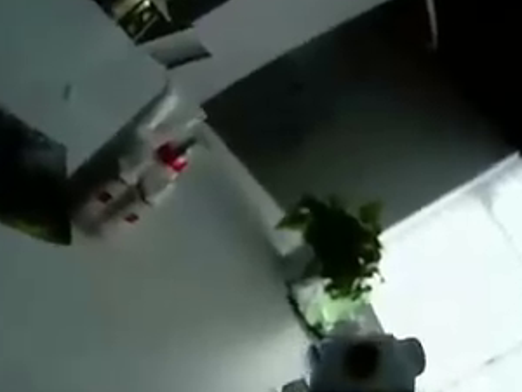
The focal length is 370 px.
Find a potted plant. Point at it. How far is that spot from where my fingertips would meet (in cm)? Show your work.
Where the fingertips would meet: pixel (281, 388), depth ~ 12.4 cm
Potted plant: pixel (334, 270), depth ~ 118.6 cm
Ahead = object depth - fingertip depth = 118.6 - 12.4 = 106.2 cm
Right of the fingertips ~ 15.2 cm
Down from the fingertips ~ 3.1 cm
Straight-line distance = sqrt(ahead**2 + right**2 + down**2) = sqrt(106.2**2 + 15.2**2 + 3.1**2) = 107.3 cm
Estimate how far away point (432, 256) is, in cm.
261.7
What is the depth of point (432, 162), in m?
2.809
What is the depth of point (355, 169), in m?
3.013
